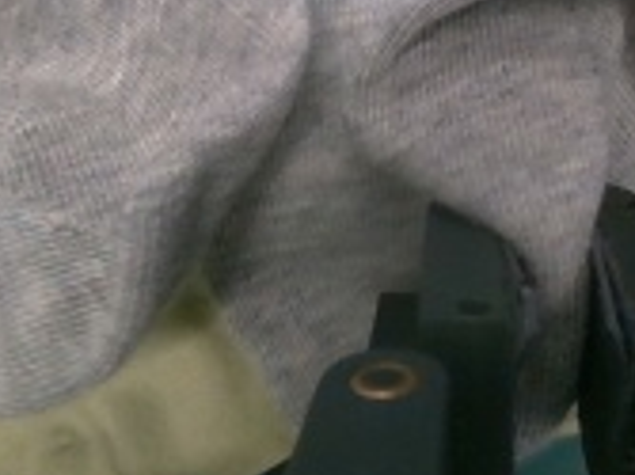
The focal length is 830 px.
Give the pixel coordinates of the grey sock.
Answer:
[488,85]

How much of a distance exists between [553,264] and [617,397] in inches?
0.72

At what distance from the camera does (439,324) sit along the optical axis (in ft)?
0.255

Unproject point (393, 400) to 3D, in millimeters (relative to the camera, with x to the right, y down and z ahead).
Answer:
(7, 14, 69)

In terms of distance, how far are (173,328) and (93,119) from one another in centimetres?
4.3

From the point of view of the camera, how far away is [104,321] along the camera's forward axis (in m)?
0.096

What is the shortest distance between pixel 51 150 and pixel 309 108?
1.22 inches

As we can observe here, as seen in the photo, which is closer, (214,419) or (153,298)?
(153,298)

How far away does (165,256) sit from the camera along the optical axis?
0.093 meters

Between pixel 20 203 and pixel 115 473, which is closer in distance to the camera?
pixel 20 203

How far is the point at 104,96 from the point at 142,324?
2.6 centimetres

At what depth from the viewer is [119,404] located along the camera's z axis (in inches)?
4.90

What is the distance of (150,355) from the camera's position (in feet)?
0.409

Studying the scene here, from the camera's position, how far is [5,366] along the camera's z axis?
9.8 centimetres

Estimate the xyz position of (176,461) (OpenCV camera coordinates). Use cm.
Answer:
(-1.9, 3.1, 12.2)

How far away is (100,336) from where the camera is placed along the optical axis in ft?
0.316

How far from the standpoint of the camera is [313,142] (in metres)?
0.095
